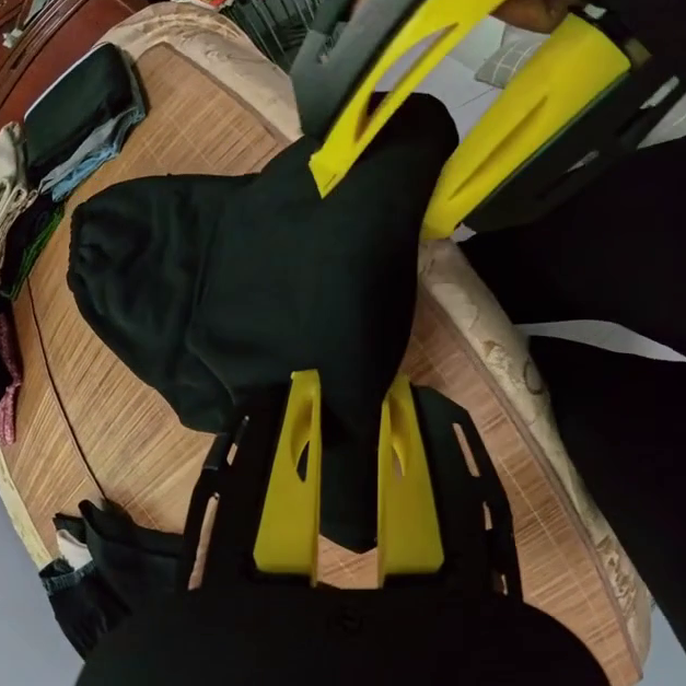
In three-dimensional space, how far apart are the spot at pixel (423, 374) and the spot at pixel (111, 543)? In inches, please. Leave out the unit.
24.9
What depth does the camera see the spot at pixel (434, 349) at? In inches, please. Leave out the unit.
14.0
distance camera the spot at pixel (111, 543)
In inches, please. Leave out the unit.
15.9
